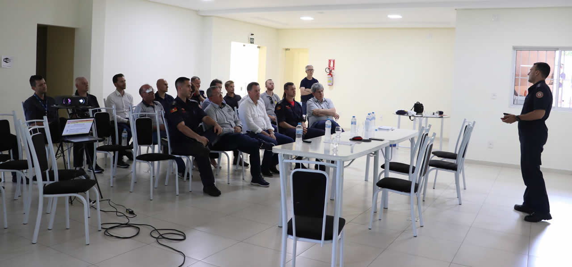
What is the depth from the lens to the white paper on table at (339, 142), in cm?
433.2
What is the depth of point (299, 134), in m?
4.863
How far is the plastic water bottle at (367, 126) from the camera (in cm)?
487.5
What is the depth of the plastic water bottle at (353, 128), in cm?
504.7
